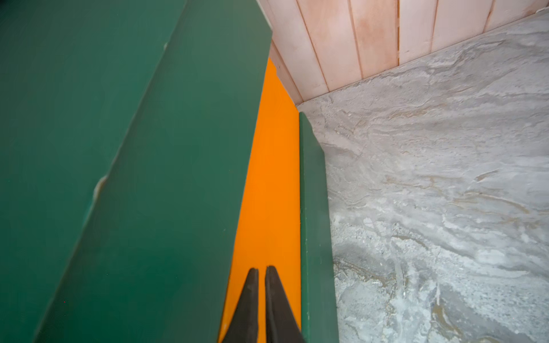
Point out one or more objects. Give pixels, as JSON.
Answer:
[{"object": "orange box", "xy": [267, 193]}]

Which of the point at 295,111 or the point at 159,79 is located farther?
the point at 295,111

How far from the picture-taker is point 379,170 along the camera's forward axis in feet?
1.04

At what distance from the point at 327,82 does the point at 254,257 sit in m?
0.41

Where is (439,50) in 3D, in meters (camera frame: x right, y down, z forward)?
(0.309, -0.194, 0.336)

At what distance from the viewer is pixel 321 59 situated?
400mm

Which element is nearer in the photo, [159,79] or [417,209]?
[159,79]

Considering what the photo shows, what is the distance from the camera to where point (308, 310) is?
0.20 m

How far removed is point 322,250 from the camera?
26.7cm

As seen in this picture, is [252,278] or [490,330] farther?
[490,330]

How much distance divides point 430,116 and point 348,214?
19.5cm

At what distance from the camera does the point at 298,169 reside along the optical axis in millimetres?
257

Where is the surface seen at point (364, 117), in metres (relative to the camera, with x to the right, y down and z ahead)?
(0.193, -0.092, 0.366)

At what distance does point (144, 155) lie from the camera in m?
0.07

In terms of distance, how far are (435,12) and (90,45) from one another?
46.1 centimetres

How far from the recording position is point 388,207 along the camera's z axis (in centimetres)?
29.1

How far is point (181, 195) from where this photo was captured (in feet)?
0.29

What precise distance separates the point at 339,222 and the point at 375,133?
162 mm
